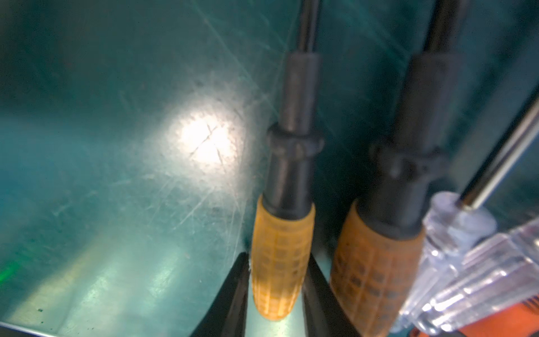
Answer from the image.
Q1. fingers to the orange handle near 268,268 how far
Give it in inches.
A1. 1.1 in.

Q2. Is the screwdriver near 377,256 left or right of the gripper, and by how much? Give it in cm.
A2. 2.9 cm to the right.

